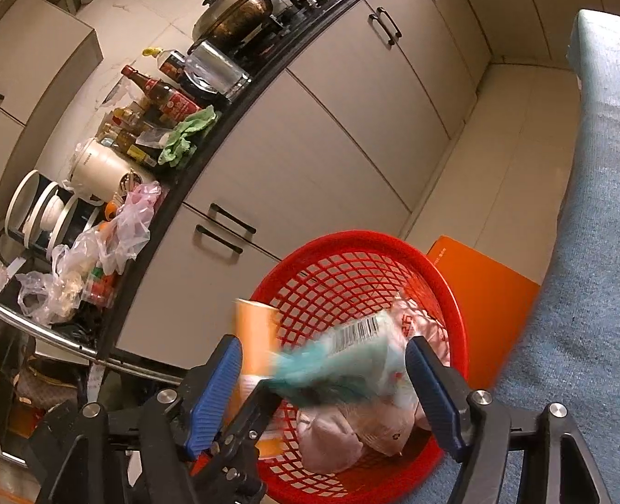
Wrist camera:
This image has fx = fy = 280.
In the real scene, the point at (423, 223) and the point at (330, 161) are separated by 0.48 m, point to point.
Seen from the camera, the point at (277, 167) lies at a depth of 0.65 m.
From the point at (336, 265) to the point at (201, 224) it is 0.45 m.
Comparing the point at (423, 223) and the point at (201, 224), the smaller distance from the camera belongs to the point at (201, 224).
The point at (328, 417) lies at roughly 0.18 m from the camera.
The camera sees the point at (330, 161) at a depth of 0.73 m.
